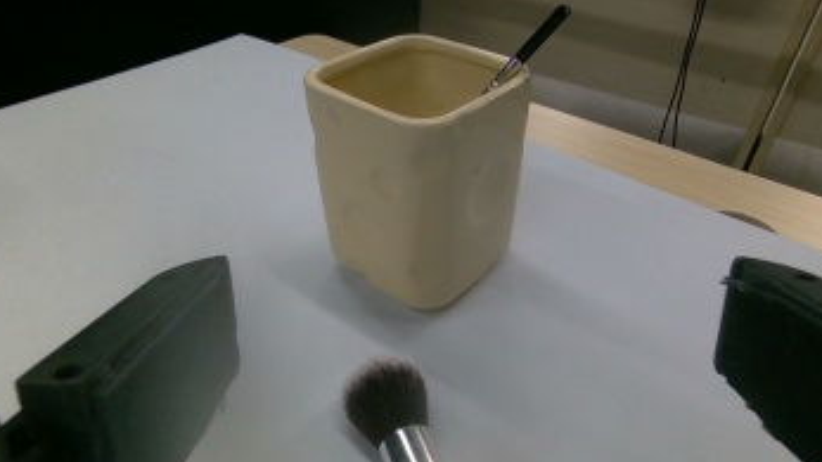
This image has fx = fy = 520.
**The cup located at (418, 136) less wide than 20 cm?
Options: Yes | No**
Yes

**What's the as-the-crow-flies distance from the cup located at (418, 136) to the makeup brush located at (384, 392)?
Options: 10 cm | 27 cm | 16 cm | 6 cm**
10 cm

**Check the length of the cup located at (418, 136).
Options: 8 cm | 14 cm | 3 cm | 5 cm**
14 cm

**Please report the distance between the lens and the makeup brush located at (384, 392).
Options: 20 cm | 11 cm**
20 cm

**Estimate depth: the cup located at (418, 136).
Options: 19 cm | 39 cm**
19 cm

